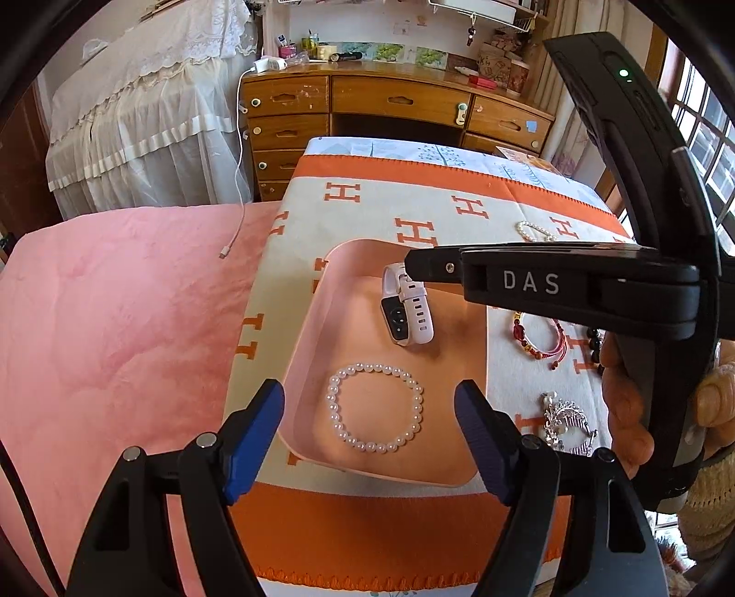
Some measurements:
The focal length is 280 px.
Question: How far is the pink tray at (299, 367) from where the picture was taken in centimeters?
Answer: 19 cm

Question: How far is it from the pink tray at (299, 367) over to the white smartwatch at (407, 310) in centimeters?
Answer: 9 cm

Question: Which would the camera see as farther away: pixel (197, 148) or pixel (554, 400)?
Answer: Pixel (197, 148)

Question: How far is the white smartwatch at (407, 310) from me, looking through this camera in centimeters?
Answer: 21 cm

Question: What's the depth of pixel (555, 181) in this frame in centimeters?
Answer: 46 cm

